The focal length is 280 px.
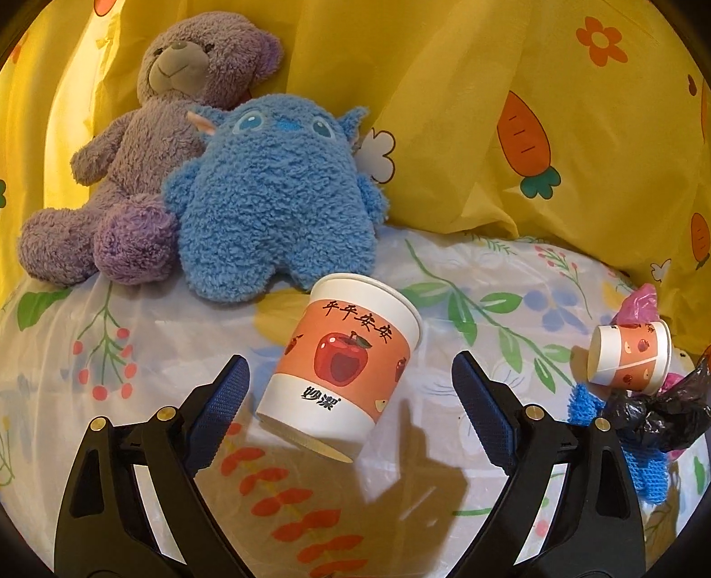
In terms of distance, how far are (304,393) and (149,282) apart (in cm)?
19.2

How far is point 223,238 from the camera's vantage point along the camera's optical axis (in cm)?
17.2

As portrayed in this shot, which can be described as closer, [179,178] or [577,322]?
[179,178]

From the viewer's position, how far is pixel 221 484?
105 millimetres

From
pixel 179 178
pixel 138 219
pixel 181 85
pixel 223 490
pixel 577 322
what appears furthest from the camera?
pixel 577 322

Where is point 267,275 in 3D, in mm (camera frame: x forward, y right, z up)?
(203, -67, 11)

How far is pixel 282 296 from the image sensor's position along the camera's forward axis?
21.4 centimetres

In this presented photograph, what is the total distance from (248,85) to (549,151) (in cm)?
40.6

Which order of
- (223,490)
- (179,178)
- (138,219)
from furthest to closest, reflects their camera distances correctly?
1. (179,178)
2. (138,219)
3. (223,490)

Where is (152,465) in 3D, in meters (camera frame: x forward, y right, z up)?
(0.044, -0.052, -0.046)

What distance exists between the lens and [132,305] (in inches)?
6.73

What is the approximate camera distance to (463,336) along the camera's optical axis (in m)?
0.210

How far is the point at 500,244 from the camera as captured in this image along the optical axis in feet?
1.038

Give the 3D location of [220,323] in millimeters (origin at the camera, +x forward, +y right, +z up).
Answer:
(182, -98, -26)

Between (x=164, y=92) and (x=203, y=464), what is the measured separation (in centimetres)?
35.8

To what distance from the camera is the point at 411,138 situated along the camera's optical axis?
222 mm

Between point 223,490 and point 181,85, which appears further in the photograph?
point 181,85

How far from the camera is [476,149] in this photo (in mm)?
207

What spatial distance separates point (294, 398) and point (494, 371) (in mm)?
158

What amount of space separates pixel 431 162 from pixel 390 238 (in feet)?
0.302

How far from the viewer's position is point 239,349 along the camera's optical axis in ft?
0.560

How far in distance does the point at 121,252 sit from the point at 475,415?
224 mm

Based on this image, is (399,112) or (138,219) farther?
(399,112)
